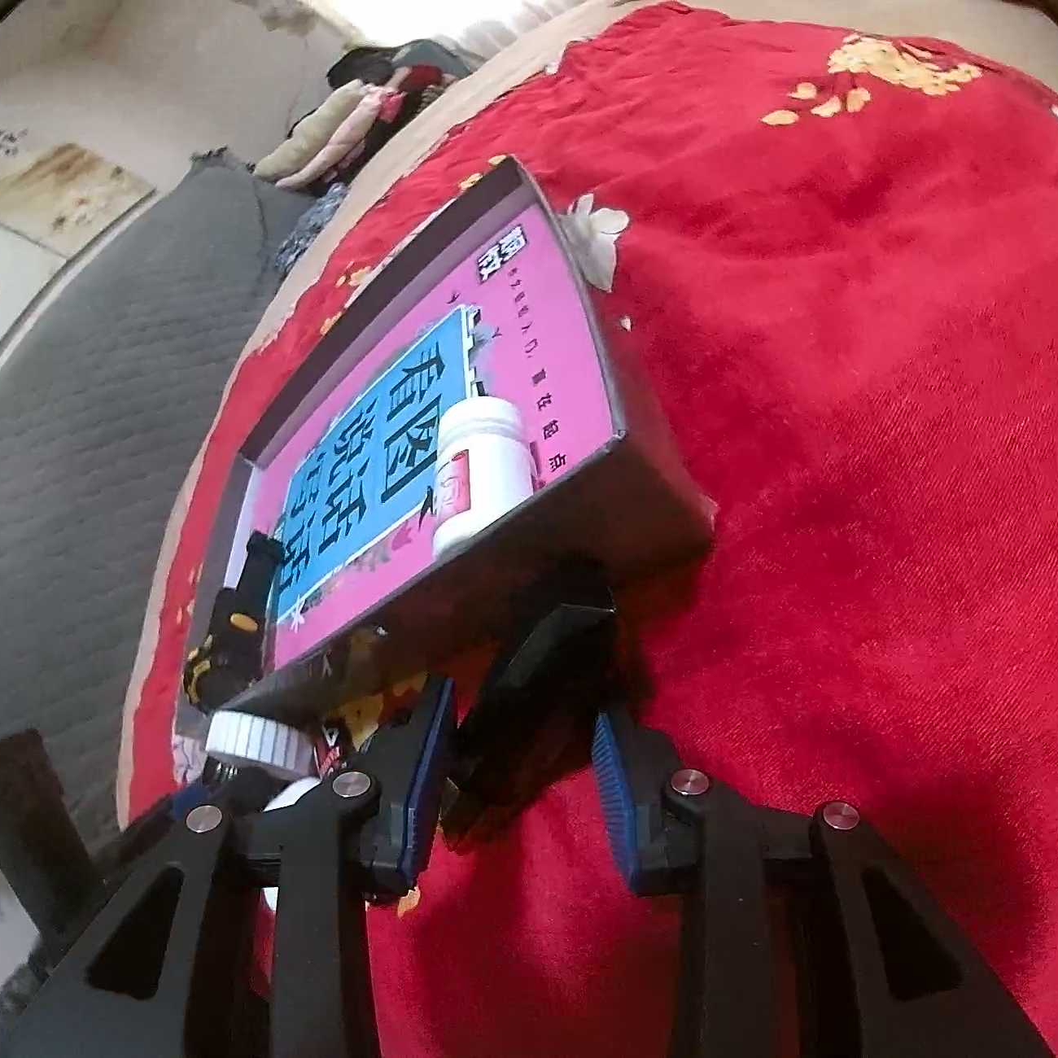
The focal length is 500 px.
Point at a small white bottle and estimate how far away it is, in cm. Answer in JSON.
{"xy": [483, 456], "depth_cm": 11.8}
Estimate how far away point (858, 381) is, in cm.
8.5
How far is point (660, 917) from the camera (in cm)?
7.8
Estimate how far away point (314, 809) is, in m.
0.066
